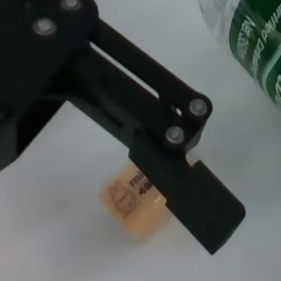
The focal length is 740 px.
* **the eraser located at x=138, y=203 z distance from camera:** 25.8 centimeters
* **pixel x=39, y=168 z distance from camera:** 29.4 centimeters
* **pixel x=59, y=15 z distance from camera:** 16.3 centimeters
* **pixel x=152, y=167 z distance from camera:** 17.0 centimeters
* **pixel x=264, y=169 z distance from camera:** 26.0 centimeters
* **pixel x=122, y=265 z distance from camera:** 26.4 centimeters
